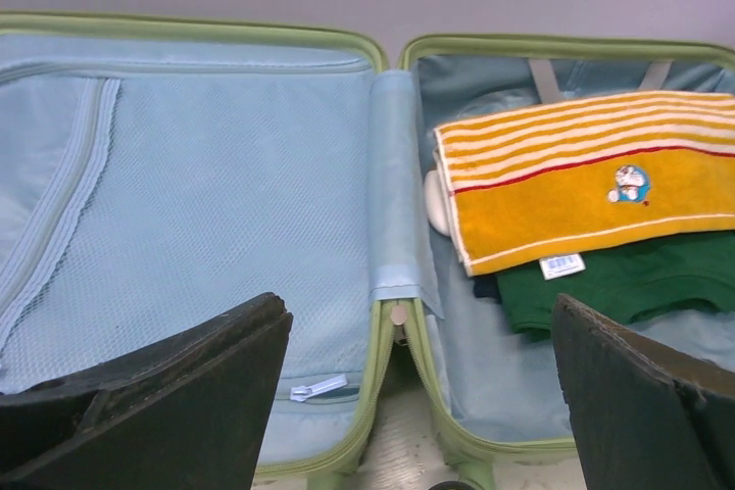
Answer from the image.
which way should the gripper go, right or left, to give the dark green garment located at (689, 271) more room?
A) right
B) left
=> B
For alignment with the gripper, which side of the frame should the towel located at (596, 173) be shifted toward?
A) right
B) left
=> B
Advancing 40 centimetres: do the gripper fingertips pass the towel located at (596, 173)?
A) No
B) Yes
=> B
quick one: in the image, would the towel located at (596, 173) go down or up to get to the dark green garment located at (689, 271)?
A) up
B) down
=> B
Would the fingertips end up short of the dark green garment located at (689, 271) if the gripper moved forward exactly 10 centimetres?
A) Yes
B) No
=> A
